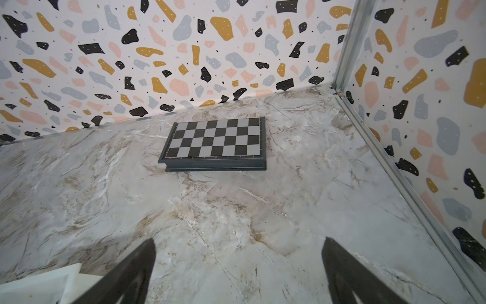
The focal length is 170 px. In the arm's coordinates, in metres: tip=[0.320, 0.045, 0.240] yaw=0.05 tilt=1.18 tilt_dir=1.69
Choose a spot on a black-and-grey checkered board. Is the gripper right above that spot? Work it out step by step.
Black-and-grey checkered board: at (230, 137)
Going straight down, the gripper lands at: (261, 284)
Offset right in the image ≈ -0.047 m
Offset up in the image ≈ 0.259 m
Image right, in the arm's axes = (cos(yaw), sin(yaw)) = (cos(0.05), sin(0.05)) = (0.999, 0.050)
Image up, in the arm's axes = (-sin(yaw), cos(yaw)) = (-0.050, 0.999)
Move = offset right × image right + offset up × image up = -0.047 × (0.999, 0.050) + 0.259 × (-0.050, 0.999) = (-0.060, 0.256) m
Target = tip + move = (0.320, 0.045) + (-0.060, 0.256) = (0.260, 0.301) m
Length of the move = √((-0.060)² + 0.256²) = 0.263 m
Lined up (within 0.02 m)? 0.263 ≥ 0.02, so no
